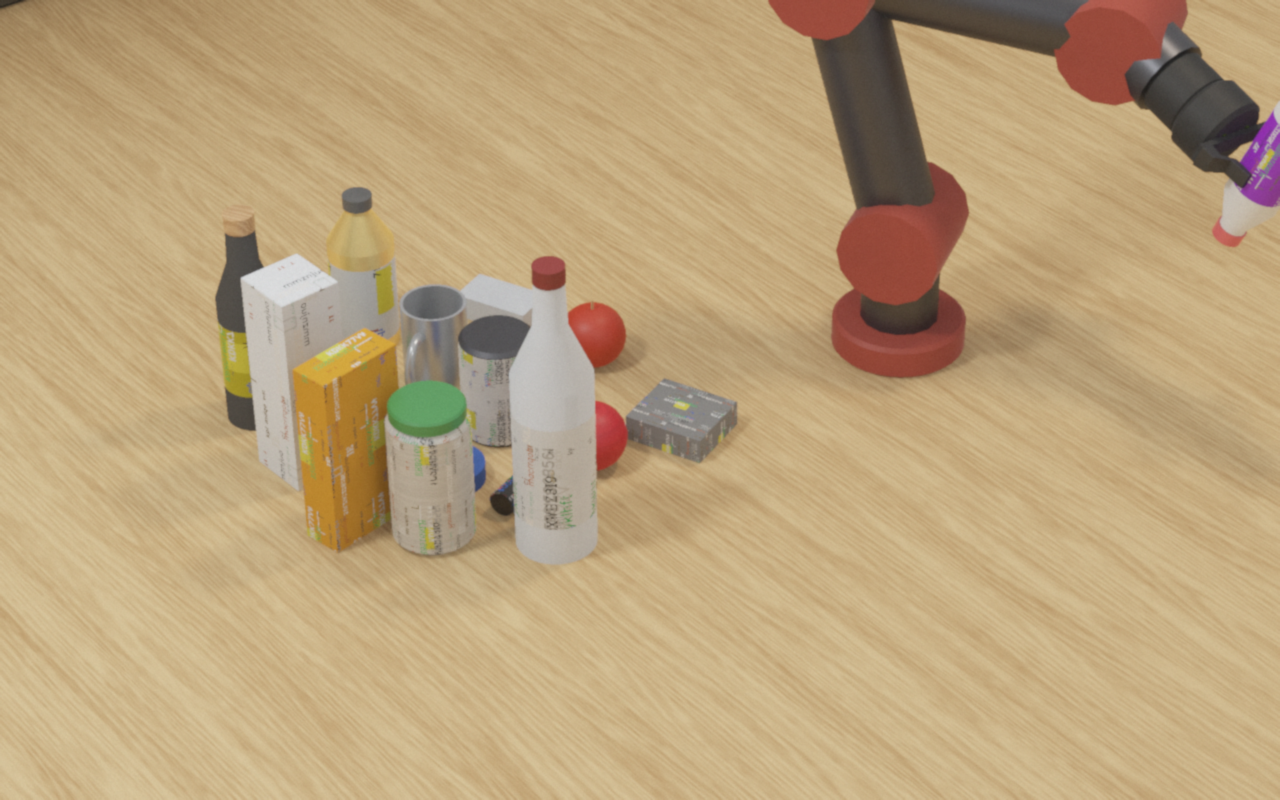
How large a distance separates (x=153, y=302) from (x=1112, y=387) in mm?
989

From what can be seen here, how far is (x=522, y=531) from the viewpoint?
269.7cm

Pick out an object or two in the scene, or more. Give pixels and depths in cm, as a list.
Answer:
- mug (432, 333): 285.9 cm
- box (681, 420): 283.6 cm

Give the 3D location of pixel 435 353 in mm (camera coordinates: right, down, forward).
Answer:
(-199, -45, 2873)

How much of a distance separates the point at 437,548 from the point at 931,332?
0.573m

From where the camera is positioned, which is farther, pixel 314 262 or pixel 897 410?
pixel 314 262

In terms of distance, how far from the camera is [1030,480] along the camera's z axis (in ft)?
9.186

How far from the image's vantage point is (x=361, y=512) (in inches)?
107.04

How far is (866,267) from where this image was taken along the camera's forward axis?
288.9 cm

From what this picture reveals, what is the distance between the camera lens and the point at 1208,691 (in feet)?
8.363

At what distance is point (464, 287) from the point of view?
3036 millimetres

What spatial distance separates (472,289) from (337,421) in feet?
1.395

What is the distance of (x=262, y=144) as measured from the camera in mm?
3329

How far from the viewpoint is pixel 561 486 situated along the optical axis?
8.694ft

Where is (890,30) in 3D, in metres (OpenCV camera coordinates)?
(0.238, -0.351, 2.797)

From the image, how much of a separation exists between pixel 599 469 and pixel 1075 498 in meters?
0.450

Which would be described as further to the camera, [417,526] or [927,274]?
[927,274]

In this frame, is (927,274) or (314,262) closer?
(927,274)
